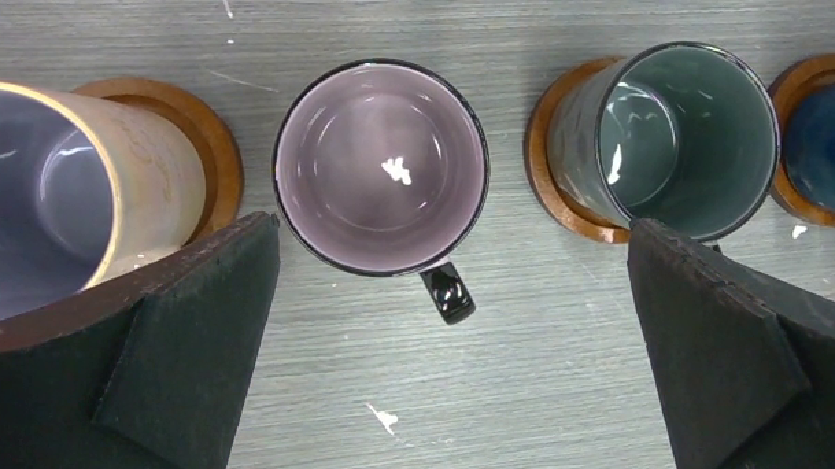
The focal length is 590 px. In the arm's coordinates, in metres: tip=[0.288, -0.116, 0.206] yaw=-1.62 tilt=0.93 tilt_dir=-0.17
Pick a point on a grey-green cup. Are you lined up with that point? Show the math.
Grey-green cup: at (661, 133)
Where the gripper would land if it went straight down: (402, 202)
Offset right in the picture: about 0.150 m
Offset up in the picture: about 0.040 m
Picture right, in the arm's axes = (cos(yaw), sin(yaw)) = (cos(-1.62), sin(-1.62)) = (-0.049, -0.999)
Picture up, in the arm's axes = (-sin(yaw), cos(yaw)) = (0.999, -0.049)
Move = offset right * picture right + offset up * picture up = 0.150 * (-0.049, -0.999) + 0.040 * (0.999, -0.049) = (0.033, -0.152) m
Target = tip + move = (0.288, -0.116) + (0.033, -0.152) = (0.321, -0.268) m
Distance to move = sqrt(0.033^2 + (-0.152)^2) = 0.156 m
Lined up (within 0.02 m)? 0.156 >= 0.02, so no
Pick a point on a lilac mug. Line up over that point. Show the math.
Lilac mug: at (379, 157)
Where the gripper would land if it went straight down: (402, 202)
Offset right in the picture: about -0.013 m
Offset up in the picture: about 0.025 m
Picture right, in the arm's axes = (cos(yaw), sin(yaw)) = (cos(-1.62), sin(-1.62)) = (-0.049, -0.999)
Picture up, in the arm's axes = (-sin(yaw), cos(yaw)) = (0.999, -0.049)
Move = offset right * picture right + offset up * picture up = -0.013 * (-0.049, -0.999) + 0.025 * (0.999, -0.049) = (0.026, 0.012) m
Target = tip + move = (0.288, -0.116) + (0.026, 0.012) = (0.314, -0.104) m
Distance to move = sqrt(0.026^2 + 0.012^2) = 0.029 m
Lined up before moving (within 0.02 m)? 0.029 >= 0.02, so no
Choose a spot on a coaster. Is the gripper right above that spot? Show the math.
Coaster: at (819, 71)
Where the gripper would land if it went straight down: (402, 202)
Offset right in the picture: about 0.257 m
Offset up in the picture: about 0.082 m
Picture right, in the arm's axes = (cos(yaw), sin(yaw)) = (cos(-1.62), sin(-1.62)) = (-0.049, -0.999)
Picture up, in the arm's axes = (-sin(yaw), cos(yaw)) = (0.999, -0.049)
Move = offset right * picture right + offset up * picture up = 0.257 * (-0.049, -0.999) + 0.082 * (0.999, -0.049) = (0.069, -0.261) m
Target = tip + move = (0.288, -0.116) + (0.069, -0.261) = (0.357, -0.377) m
Distance to move = sqrt(0.069^2 + (-0.261)^2) = 0.270 m
Lined up (within 0.02 m)? 0.270 >= 0.02, so no
